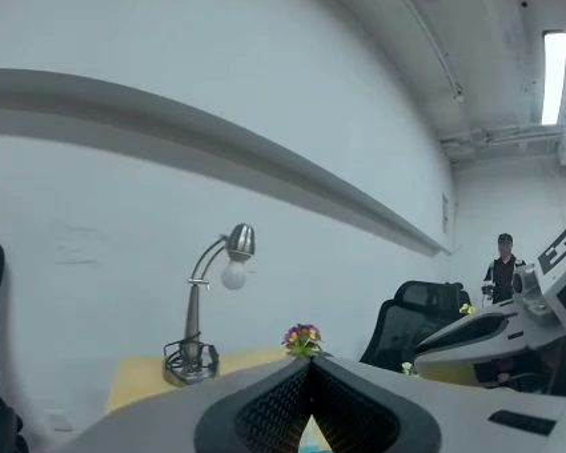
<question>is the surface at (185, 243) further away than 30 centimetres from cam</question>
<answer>yes</answer>
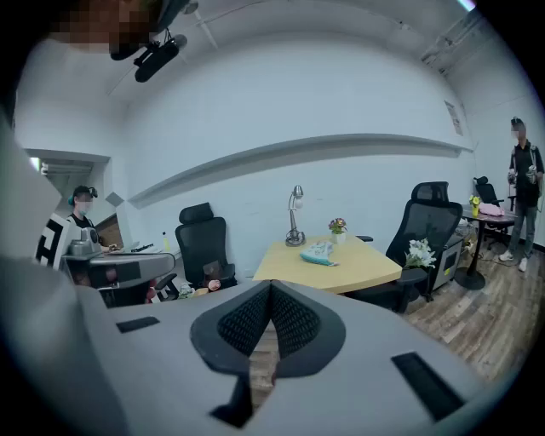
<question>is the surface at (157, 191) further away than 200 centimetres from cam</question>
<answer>no</answer>
